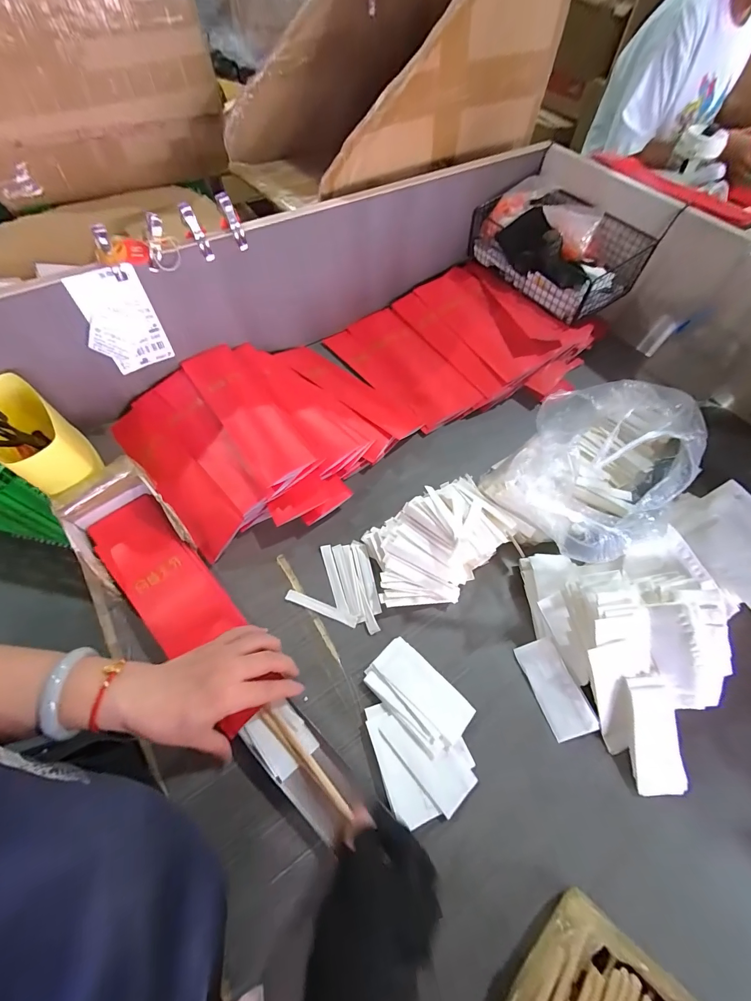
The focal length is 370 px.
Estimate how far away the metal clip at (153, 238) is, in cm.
43.8
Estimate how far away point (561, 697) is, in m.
0.395
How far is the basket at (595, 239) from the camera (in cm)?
64.5
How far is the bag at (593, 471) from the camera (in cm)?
45.4
